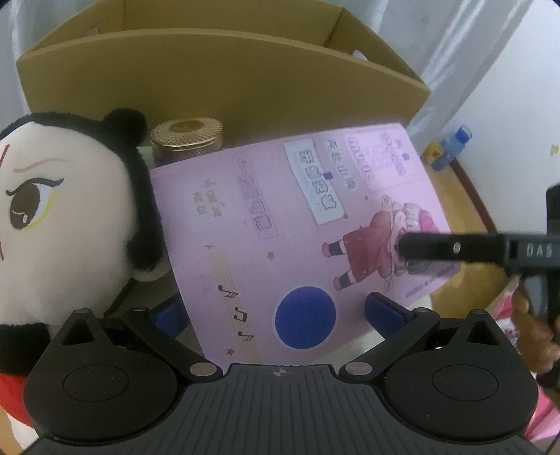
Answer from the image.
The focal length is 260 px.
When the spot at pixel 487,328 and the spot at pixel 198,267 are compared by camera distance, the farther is the spot at pixel 198,267.
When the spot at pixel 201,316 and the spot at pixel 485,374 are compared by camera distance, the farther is the spot at pixel 201,316.
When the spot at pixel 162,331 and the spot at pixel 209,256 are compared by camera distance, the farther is the spot at pixel 209,256.
